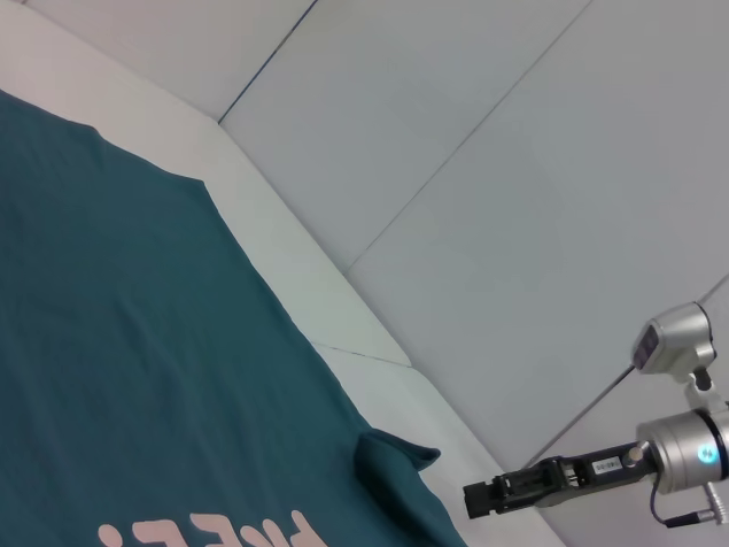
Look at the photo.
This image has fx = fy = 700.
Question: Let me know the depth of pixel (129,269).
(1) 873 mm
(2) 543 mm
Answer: (2) 543 mm

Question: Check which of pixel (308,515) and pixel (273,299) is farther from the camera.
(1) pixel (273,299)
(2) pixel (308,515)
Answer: (1) pixel (273,299)

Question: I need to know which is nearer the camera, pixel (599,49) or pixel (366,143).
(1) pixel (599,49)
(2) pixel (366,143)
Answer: (1) pixel (599,49)

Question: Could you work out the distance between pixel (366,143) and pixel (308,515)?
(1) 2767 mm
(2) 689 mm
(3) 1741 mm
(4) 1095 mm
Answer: (2) 689 mm

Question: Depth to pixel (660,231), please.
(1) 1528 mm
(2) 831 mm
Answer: (2) 831 mm

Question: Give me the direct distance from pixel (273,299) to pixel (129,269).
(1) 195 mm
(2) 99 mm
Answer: (1) 195 mm

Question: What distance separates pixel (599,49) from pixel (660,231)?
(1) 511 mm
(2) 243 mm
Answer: (2) 243 mm

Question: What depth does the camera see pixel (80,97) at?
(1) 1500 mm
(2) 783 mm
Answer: (2) 783 mm

